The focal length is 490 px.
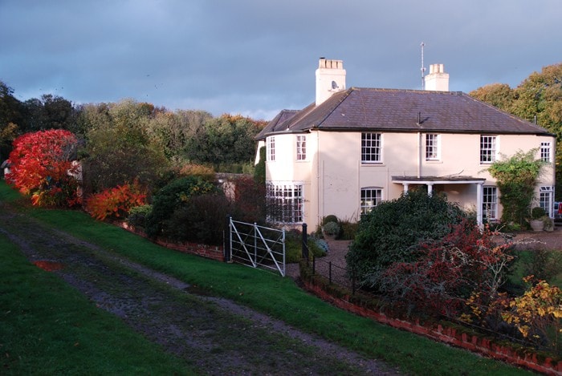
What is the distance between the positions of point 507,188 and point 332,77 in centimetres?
1125

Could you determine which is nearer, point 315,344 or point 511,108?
point 315,344

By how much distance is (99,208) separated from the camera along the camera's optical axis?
2203 cm

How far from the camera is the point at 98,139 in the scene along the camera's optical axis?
29.3 m

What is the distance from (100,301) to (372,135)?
1774 cm

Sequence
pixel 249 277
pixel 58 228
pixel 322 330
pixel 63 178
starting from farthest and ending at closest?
pixel 63 178 → pixel 58 228 → pixel 249 277 → pixel 322 330

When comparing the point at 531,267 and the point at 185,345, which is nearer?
the point at 185,345

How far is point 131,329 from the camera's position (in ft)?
27.0

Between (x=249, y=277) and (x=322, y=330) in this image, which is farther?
(x=249, y=277)

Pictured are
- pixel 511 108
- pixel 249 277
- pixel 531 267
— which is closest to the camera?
pixel 531 267

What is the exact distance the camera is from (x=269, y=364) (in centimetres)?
711

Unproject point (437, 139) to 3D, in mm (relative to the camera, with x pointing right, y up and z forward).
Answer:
(8166, 2506, 25562)

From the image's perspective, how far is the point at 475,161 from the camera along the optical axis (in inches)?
1025

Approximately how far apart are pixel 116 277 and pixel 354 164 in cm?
1474

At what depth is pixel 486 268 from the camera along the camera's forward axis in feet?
30.7

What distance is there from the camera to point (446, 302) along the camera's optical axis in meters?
8.55

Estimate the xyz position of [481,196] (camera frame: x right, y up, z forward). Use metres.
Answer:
(10.18, -0.45, 24.97)

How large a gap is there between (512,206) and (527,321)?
20495mm

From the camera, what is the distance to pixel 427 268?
29.6ft

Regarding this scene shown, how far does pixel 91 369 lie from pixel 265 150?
24.2 metres

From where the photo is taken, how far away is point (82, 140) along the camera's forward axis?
28.9 meters

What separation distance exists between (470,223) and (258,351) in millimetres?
5586

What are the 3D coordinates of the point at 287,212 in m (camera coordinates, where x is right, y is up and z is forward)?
(0.33, -1.20, 23.77)
